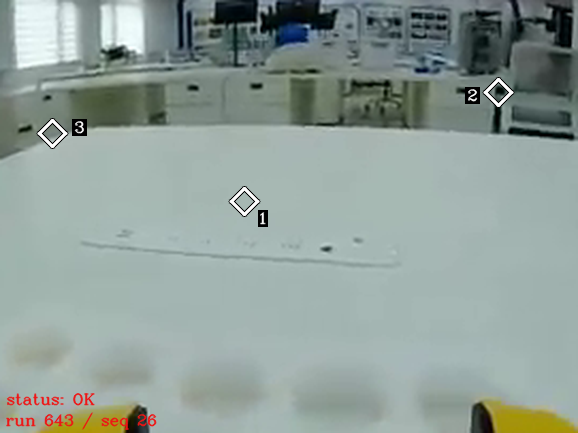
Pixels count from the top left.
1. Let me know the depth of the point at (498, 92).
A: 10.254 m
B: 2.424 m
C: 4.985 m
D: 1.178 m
B: 2.424 m
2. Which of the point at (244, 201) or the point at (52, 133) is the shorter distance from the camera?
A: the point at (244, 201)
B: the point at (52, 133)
A: the point at (244, 201)
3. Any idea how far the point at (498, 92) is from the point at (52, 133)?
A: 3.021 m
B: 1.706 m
A: 3.021 m
